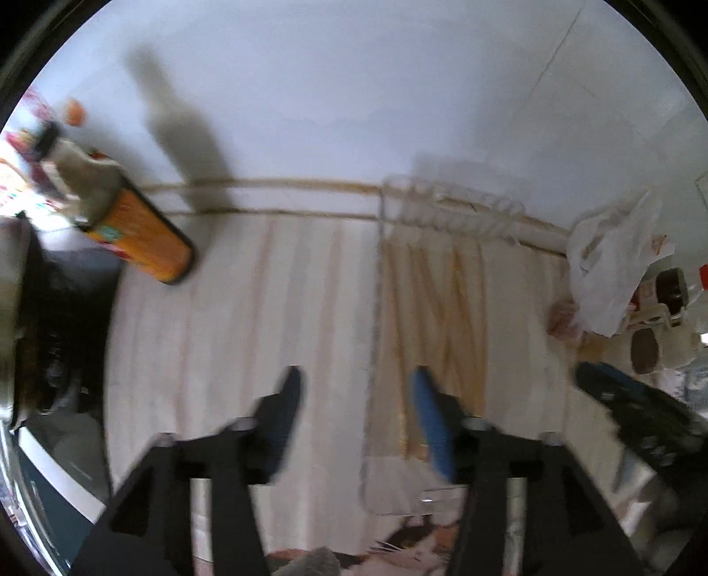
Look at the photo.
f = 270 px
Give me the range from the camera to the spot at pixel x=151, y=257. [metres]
0.202 m.
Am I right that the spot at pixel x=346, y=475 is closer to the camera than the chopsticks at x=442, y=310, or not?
Yes.
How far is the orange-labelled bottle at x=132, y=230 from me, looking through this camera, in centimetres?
16.2 cm.
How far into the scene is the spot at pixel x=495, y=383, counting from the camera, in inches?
10.3 in.
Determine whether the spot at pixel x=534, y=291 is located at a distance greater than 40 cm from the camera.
No.
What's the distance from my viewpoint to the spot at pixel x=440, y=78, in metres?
0.131 m.
